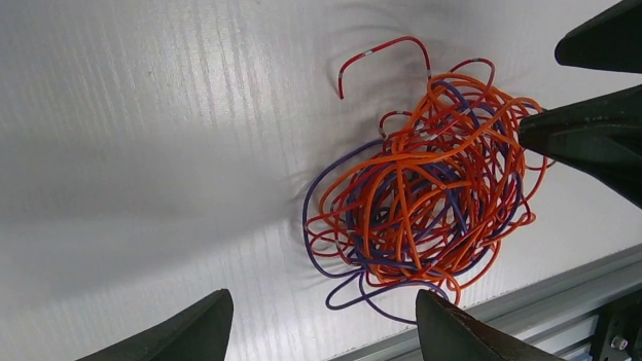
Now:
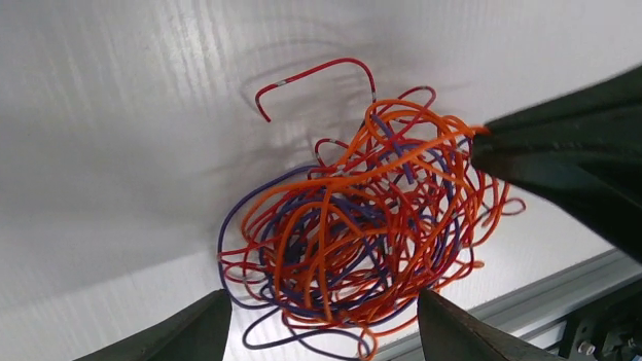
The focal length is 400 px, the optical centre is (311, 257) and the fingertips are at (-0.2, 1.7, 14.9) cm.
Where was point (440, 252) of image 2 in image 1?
[504, 204]
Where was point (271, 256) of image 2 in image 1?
[357, 220]
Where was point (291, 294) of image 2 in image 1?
[378, 253]
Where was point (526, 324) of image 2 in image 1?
[556, 316]
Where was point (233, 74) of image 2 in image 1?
[316, 56]
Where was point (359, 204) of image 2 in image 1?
[433, 164]
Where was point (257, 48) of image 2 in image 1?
[336, 33]
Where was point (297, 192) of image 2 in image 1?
[375, 159]
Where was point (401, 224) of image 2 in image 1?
[473, 178]
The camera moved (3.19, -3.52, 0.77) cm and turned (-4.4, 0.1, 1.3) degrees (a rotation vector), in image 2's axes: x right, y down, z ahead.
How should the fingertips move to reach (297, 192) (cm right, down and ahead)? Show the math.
Match in image 1: (375, 159)
Lens distortion: small
Without the rotation = (375, 159) rotated by (4.4, -0.1, -1.3) degrees = (373, 124)
Disparity in x = 373 - 297 = 76 px
Pixels from centre = 373 - 311 = 62 px
Depth = (focal length * move right - pixels from centre * move ahead) / disparity = (400 * 3.19 - 62 * 0.77) / 76 = (1276 - 47.74) / 76 = 1228.26 / 76 = 16.2 cm
Right of the camera = (x - centre x) * depth / focal length = (297 - 311) * 16.2 / 400 = -0.6 cm
Down from the camera = (y - centre y) * depth / focal length = (192 - 257) * 16.2 / 400 = -2.6 cm
Offset = (right, down, depth) - fingertips = (-0.6, -2.6, 16.2) - (-0.2, 1.7, 14.9) = (-0.4, -4.3, 1.3) cm
Would the fingertips close on that exact spot? no
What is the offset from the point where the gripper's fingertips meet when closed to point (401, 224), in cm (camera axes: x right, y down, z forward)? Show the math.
Match in image 1: (473, 178)
Lens distortion: small
Without the rotation = (473, 178) rotated by (4.4, -0.1, -1.3) degrees = (473, 142)
Disparity in y = 142 - 224 = -82 px
Pixels from centre = 142 - 257 = -115 px
Depth = (focal length * move down - pixels from centre * move ahead) / disparity = (400 * (-3.52) - (-115) * 0.77) / (-82) = (-1408 - (-88.55)) / (-82) = -1319.45 / (-82) = 16.1 cm
Right of the camera = (x - centre x) * depth / focal length = (401 - 311) * 16.1 / 400 = 3.6 cm
Down from the camera = (y - centre y) * depth / focal length = (224 - 257) * 16.1 / 400 = -1.3 cm
Offset = (right, down, depth) - fingertips = (3.6, -1.3, 16.1) - (-0.2, 1.7, 14.9) = (3.8, -3.0, 1.2) cm
Would the fingertips close on that exact spot? no
